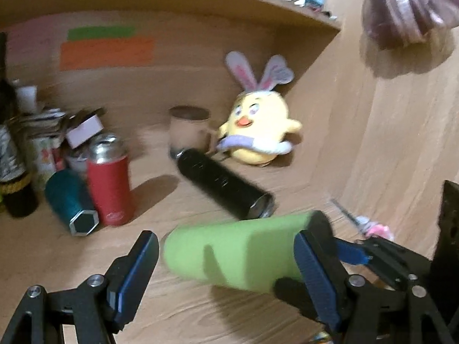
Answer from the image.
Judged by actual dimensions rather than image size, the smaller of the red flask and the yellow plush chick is the red flask.
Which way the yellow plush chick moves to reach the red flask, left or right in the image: left.
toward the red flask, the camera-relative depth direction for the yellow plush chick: closer
